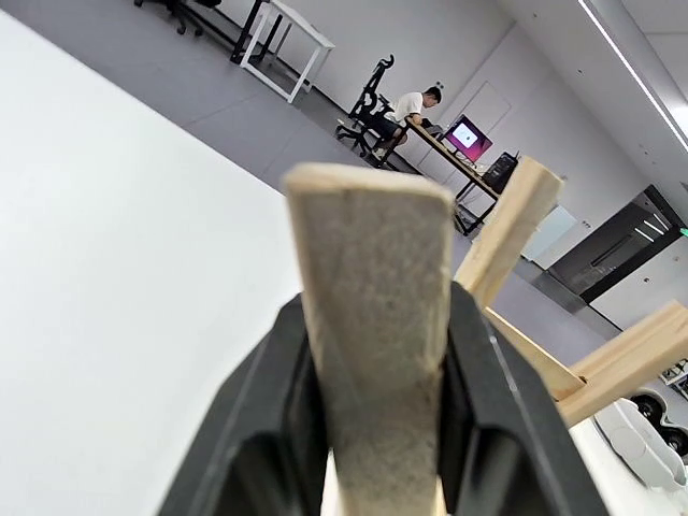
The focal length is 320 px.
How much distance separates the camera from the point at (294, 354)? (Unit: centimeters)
6.0 centimeters
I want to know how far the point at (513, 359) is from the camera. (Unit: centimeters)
5.9 centimeters
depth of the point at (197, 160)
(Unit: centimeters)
42.5 centimeters
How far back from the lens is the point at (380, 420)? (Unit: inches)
2.6 inches
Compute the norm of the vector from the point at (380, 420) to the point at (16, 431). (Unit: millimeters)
204 millimeters
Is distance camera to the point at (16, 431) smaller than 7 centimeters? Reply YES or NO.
NO
